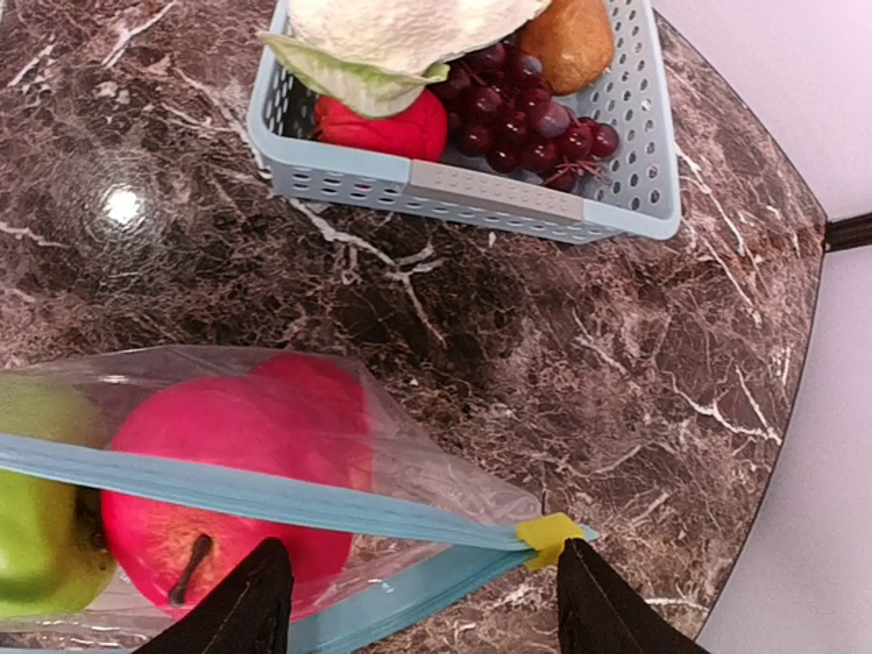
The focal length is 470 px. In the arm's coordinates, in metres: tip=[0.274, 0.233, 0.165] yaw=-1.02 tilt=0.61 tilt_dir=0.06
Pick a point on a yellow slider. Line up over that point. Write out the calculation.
Yellow slider: at (548, 533)
Where the gripper would land: (336, 449)
Error right in the image ≈ 0.027 m
Error up in the image ≈ 0.006 m (measured in the arm's xy plane; from this camera angle, the point appears below the landing spot)
Image right, in the arm's axes = (cos(yaw), sin(yaw)) = (cos(-1.02), sin(-1.02)) = (0.523, -0.852)
Image up, in the arm's axes = (-sin(yaw), cos(yaw)) = (0.852, 0.523)
Move = error right * image right + error up * image up = 0.027 * (0.523, -0.852) + 0.006 * (0.852, 0.523) = (0.019, -0.020) m
New position = tip + move = (0.274, 0.233) + (0.019, -0.020) = (0.293, 0.213) m
Distance to move = sqrt(0.019^2 + (-0.020)^2) = 0.028 m
Lined up to begin with (within 0.02 m)? 0.028 >= 0.02, so no
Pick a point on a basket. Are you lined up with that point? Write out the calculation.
Basket: at (545, 205)
Where the gripper would land: (336, 449)
Error right in the image ≈ 0.075 m
Error up in the image ≈ 0.110 m
Image right, in the arm's axes = (cos(yaw), sin(yaw)) = (cos(-1.02), sin(-1.02)) = (0.523, -0.852)
Image up, in the arm's axes = (-sin(yaw), cos(yaw)) = (0.852, 0.523)
Move = error right * image right + error up * image up = 0.075 * (0.523, -0.852) + 0.110 * (0.852, 0.523) = (0.133, -0.006) m
New position = tip + move = (0.274, 0.233) + (0.133, -0.006) = (0.407, 0.227) m
Distance to move = sqrt(0.133^2 + (-0.006)^2) = 0.133 m
Lined up (within 0.02 m)? 0.133 >= 0.02, so no
